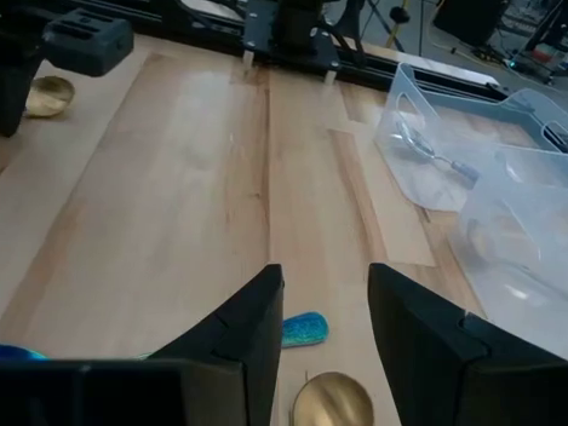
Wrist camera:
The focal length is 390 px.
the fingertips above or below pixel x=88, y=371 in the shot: above
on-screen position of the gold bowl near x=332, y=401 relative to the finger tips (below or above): below
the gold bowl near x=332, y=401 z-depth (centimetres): 19
